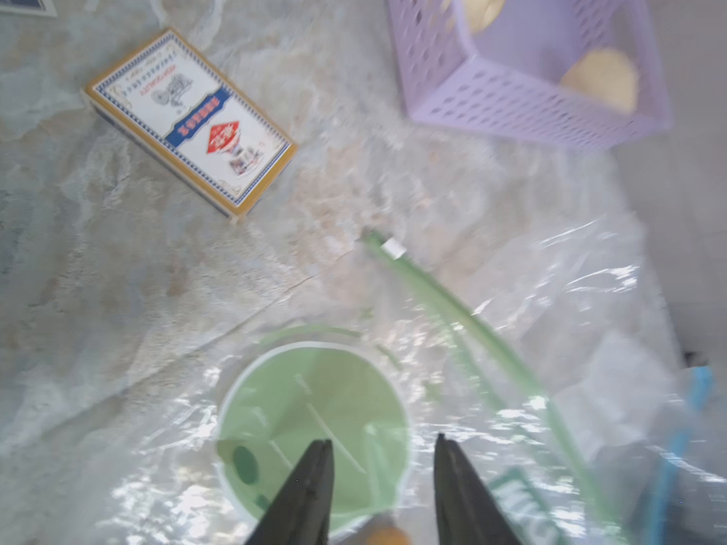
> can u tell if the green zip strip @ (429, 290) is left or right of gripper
right
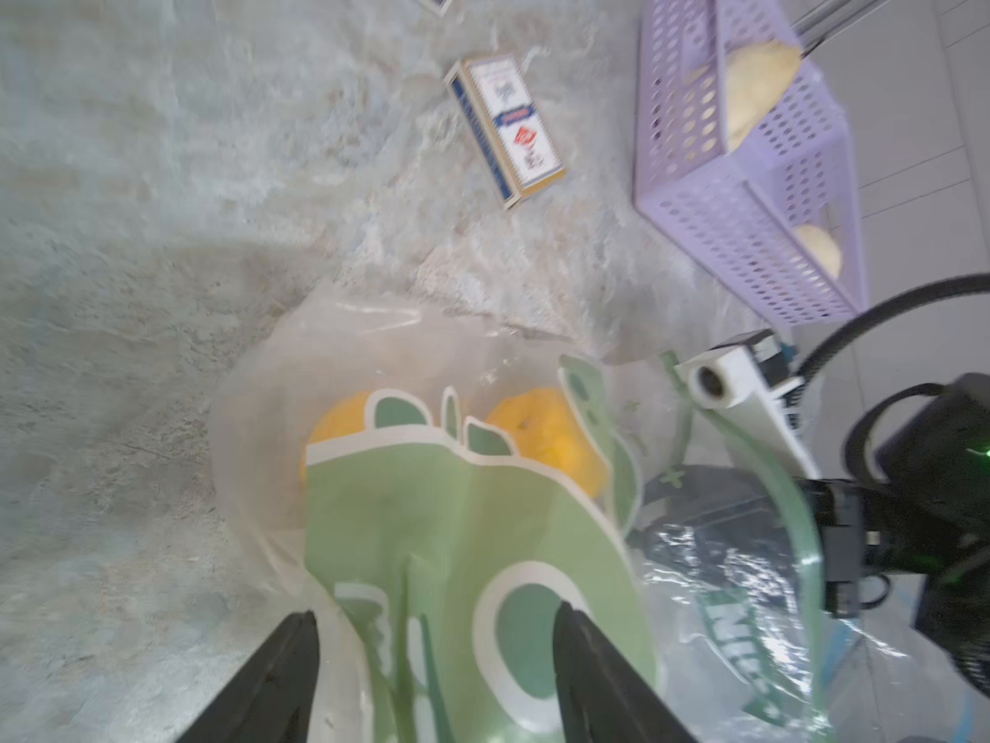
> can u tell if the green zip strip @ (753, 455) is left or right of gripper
right
